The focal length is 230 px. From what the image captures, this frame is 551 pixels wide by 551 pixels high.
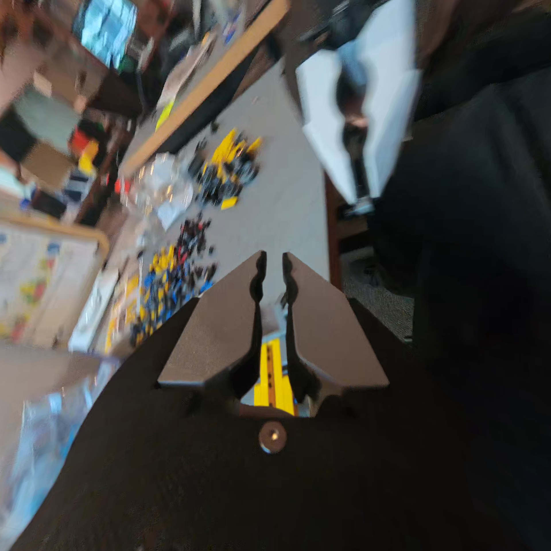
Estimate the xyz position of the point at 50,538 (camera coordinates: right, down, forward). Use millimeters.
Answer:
(-38, 44, 39)

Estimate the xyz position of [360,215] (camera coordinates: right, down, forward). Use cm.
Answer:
(5.2, -3.7, 14.1)

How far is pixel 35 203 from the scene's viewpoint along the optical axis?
410.3 centimetres

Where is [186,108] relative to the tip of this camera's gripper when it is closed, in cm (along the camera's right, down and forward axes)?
(-23.8, -42.9, 46.3)

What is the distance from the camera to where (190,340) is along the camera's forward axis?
76 mm

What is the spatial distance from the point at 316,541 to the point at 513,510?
0.850ft

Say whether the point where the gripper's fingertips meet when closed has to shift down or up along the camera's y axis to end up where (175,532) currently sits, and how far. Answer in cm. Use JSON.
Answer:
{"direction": "down", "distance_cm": 5.8}

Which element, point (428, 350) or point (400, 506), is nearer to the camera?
point (400, 506)

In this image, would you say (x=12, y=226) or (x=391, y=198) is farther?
(x=12, y=226)

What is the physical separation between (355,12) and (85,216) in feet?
7.125

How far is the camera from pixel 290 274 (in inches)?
4.34

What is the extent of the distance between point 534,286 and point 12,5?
8.508 m

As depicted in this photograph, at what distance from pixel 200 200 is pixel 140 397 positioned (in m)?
0.448

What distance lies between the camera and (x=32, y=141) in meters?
1.541

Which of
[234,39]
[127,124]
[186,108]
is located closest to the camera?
[234,39]

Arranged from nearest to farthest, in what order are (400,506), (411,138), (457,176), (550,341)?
(400,506) < (550,341) < (457,176) < (411,138)

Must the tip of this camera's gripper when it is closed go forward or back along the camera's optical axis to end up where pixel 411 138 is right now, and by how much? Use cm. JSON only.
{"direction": "forward", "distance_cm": 19.2}

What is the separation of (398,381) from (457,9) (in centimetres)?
26.2

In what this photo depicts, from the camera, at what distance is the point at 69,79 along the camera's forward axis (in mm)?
4979

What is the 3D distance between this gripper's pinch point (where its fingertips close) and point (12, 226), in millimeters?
714

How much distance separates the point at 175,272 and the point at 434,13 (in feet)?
1.363

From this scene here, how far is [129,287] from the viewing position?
1.788 feet

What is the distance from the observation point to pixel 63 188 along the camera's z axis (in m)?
1.682

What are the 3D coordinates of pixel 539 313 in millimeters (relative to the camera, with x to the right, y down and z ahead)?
(260, 38, 228)

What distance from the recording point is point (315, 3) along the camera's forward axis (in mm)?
143

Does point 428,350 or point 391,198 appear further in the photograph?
point 391,198

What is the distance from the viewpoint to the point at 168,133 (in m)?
0.682
